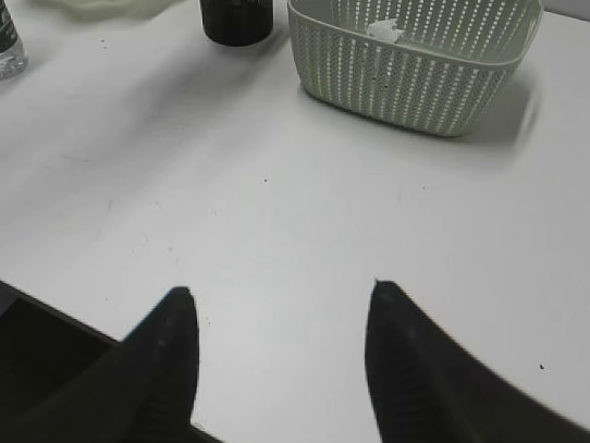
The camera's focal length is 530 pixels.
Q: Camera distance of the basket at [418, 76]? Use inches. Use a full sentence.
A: From where the picture was taken, the basket at [418, 76] is about 17.0 inches away.
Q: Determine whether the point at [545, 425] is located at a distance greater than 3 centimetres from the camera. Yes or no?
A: yes
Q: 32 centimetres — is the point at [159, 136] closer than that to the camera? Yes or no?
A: no
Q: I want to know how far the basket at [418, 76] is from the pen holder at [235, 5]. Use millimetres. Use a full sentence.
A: A straight line from the basket at [418, 76] to the pen holder at [235, 5] would be 216 millimetres long.
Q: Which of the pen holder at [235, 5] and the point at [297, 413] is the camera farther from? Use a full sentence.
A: Between the pen holder at [235, 5] and the point at [297, 413], the object deeper in the scene is the pen holder at [235, 5].
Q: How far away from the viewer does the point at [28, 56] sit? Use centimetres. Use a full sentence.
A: The z-distance from the camera to the point at [28, 56] is 54.5 centimetres.
